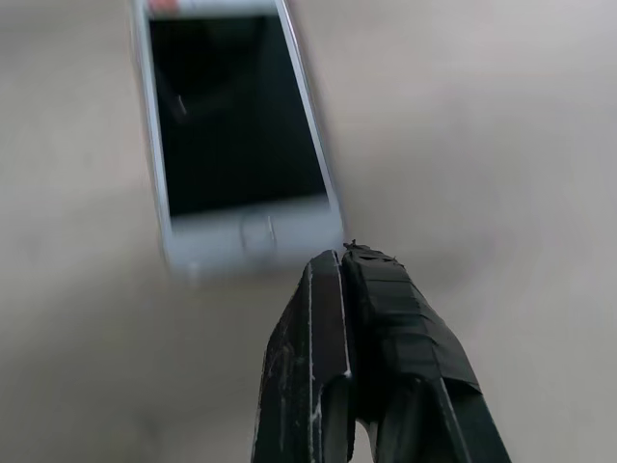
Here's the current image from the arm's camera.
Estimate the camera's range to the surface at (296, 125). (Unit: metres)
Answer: Maybe 0.148 metres.
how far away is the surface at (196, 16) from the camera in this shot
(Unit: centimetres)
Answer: Its depth is about 14.8 centimetres.
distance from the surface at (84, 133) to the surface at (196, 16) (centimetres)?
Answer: I'd say 6.3 centimetres.
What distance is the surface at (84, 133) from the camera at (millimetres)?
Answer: It's 133 millimetres away.
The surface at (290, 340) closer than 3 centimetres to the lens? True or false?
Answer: false
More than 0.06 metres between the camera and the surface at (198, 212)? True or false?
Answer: true
